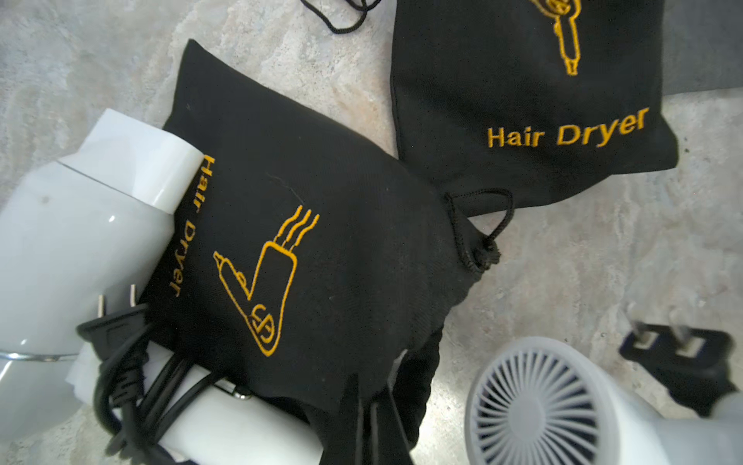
is the black pouch at (527, 83) left of the jaws
Answer yes or no.
no

To get my fingers lined up with the drawstring at (344, 31), which way and how far do I move sideways?
From here, 1.8 centimetres to the left.

What's the z-distance of the drawstring at (344, 31) from the camera?
That's 21.3 centimetres.

Approach-axis distance from fingertips to the black pouch at (527, 83), please.
11.0 centimetres more.

wrist cam: the black pouch at (527, 83) above or below the jaws' center line, how far
9.4 centimetres up in the tool frame.

Based on the wrist camera, what up or down move of the end effector aligns it with the drawstring at (344, 31)?
Shift 13.2 centimetres up to line up.

